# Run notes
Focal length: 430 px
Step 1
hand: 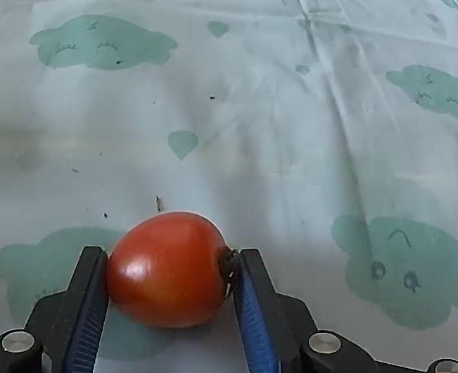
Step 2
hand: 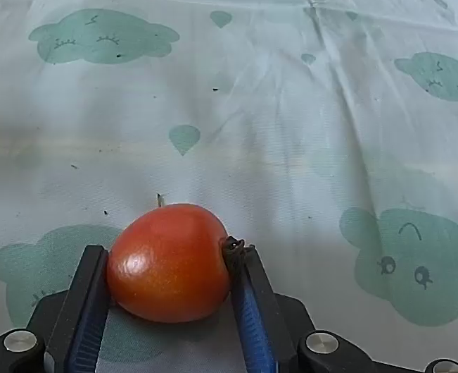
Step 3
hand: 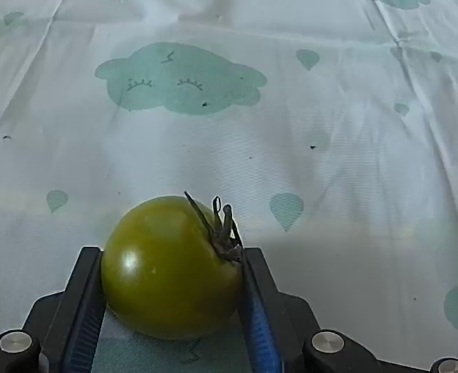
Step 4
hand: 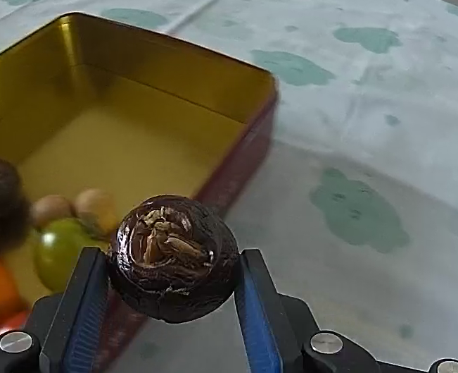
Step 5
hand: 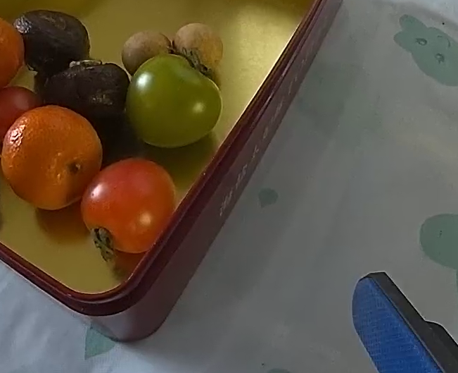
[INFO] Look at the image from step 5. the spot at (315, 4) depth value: 15.9 cm
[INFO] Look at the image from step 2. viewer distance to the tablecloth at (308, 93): 18.5 cm
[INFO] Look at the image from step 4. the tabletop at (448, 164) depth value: 27.8 cm
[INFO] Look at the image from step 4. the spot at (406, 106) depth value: 31.6 cm
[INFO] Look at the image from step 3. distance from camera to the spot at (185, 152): 15.7 cm
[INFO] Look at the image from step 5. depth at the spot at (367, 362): 14.1 cm
